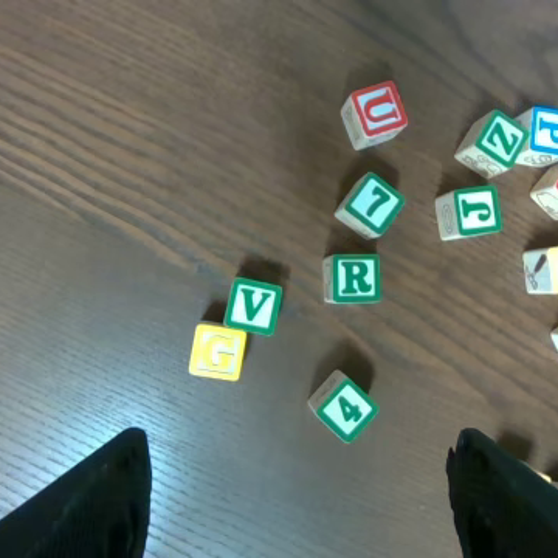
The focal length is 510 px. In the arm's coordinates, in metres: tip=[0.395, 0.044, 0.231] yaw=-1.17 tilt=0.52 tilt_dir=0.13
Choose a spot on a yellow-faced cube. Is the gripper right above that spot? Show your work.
Yellow-faced cube: at (216, 357)
Going straight down, the gripper lands at: (240, 350)
Error right in the picture ≈ -0.015 m
Error up in the picture ≈ -0.004 m
Picture right, in the arm's axes = (cos(yaw), sin(yaw)) = (cos(-1.17), sin(-1.17)) = (0.390, -0.921)
Picture up, in the arm's axes = (-sin(yaw), cos(yaw)) = (0.921, 0.390)
Move = error right × picture right + error up × picture up = -0.015 × (0.390, -0.921) + (-0.004) × (0.921, 0.390) = (-0.010, 0.012) m
Goal = tip + move = (0.395, 0.044) + (-0.010, 0.012) = (0.385, 0.056) m
Length of the move = √((-0.010)² + 0.012²) = 0.016 m
Lined up (within 0.02 m)? 0.016 < 0.02, so yes
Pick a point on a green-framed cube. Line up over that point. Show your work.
Green-framed cube: at (256, 296)
Going straight down, the gripper lands at: (240, 350)
Error right in the picture ≈ 0.009 m
Error up in the picture ≈ 0.033 m
Picture right, in the arm's axes = (cos(yaw), sin(yaw)) = (cos(-1.17), sin(-1.17)) = (0.390, -0.921)
Picture up, in the arm's axes = (-sin(yaw), cos(yaw)) = (0.921, 0.390)
Move = error right × picture right + error up × picture up = 0.009 × (0.390, -0.921) + 0.033 × (0.921, 0.390) = (0.034, 0.005) m
Goal = tip + move = (0.395, 0.044) + (0.034, 0.005) = (0.429, 0.049) m
Length of the move = √(0.034² + 0.005²) = 0.034 m
Lined up to begin with (within 0.02 m)? 0.034 ≥ 0.02, so no
